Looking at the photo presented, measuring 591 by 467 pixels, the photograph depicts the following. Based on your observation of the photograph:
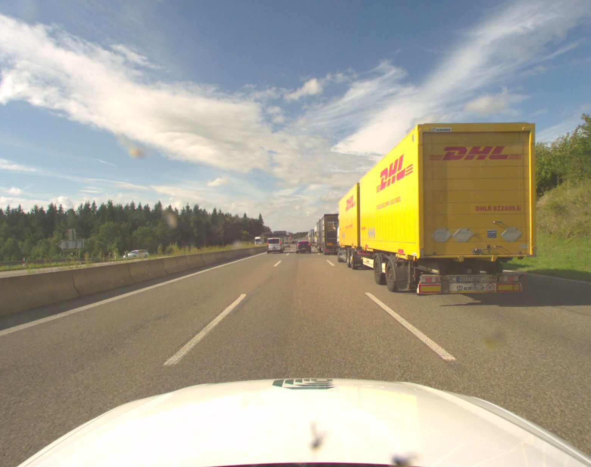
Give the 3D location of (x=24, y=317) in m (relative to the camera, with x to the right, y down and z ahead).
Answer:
(-5.59, 1.71, 7.66)

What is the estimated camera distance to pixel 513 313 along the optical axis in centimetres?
754

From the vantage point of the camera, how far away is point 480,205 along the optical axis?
8.04 m

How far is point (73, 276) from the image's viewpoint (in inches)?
428

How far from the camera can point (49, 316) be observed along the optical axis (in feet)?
25.4

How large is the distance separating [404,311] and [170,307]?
527 cm

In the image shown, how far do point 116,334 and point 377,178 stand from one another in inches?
356

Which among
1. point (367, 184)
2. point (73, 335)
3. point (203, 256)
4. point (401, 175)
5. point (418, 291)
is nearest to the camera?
point (73, 335)

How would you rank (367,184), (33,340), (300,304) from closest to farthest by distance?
(33,340) < (300,304) < (367,184)

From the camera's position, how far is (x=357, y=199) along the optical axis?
16.6 m

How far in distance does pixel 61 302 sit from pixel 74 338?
4.52 m

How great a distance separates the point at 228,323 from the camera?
22.2ft

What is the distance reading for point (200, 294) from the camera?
10733mm

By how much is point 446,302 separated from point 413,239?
69.1 inches

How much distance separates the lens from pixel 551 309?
7.71 meters

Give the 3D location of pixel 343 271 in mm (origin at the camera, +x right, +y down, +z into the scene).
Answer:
(2359, 1809, 17582)

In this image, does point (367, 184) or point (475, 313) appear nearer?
point (475, 313)

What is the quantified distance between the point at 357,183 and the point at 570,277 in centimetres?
897

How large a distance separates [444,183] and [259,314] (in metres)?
4.84

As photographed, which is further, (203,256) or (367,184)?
(203,256)

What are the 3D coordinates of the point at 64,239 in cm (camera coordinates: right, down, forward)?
(-2717, 69, 4385)

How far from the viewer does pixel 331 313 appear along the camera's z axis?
7531mm

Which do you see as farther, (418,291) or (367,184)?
(367,184)
